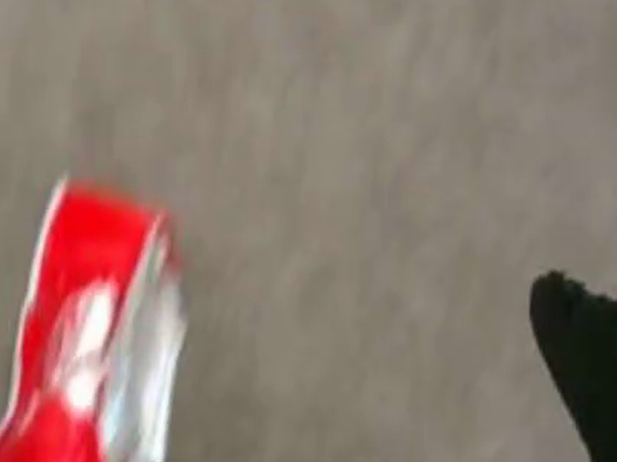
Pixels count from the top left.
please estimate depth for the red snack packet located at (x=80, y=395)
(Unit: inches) 13.0 in
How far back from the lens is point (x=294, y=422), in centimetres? 39.9 cm
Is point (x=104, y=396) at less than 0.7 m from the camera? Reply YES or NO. YES
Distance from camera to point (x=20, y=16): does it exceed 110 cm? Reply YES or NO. NO
